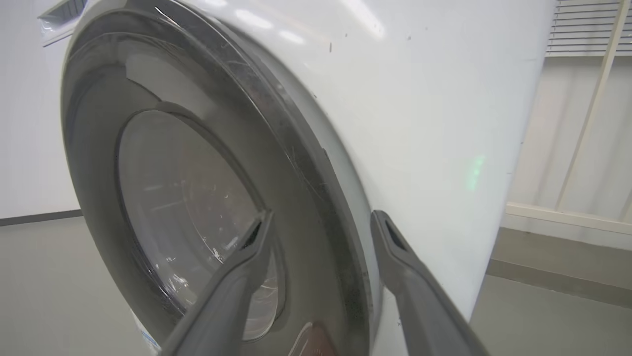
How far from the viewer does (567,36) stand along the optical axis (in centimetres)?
65.7

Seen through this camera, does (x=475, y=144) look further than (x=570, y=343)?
No

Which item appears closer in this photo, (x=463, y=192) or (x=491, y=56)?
(x=491, y=56)

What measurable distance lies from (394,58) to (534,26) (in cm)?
6.7

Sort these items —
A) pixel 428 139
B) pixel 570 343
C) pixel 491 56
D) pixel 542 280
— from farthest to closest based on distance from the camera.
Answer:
pixel 542 280 > pixel 570 343 > pixel 428 139 > pixel 491 56

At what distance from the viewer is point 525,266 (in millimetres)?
817

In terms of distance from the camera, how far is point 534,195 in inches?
33.11

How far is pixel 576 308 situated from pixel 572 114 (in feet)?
1.92

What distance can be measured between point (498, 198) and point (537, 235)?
106.0 centimetres

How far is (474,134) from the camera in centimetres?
13.6

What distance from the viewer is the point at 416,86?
0.14 meters

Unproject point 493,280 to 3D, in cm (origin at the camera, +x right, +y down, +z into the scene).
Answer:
(61.3, 27.9, 81.0)

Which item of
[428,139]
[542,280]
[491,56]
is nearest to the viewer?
[491,56]

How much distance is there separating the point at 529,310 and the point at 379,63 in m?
0.90

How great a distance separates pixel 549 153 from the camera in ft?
2.54

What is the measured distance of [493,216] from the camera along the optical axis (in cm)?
14.5

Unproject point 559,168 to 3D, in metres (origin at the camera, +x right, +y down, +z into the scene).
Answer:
(0.811, -0.101, 0.766)

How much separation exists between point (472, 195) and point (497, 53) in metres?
0.08

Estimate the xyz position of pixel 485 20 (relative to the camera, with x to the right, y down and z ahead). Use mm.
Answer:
(85, -89, 115)

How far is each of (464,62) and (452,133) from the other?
0.04m

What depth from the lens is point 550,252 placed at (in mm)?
819

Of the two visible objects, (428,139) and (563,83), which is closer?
(428,139)

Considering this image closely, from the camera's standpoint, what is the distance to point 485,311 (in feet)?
2.28
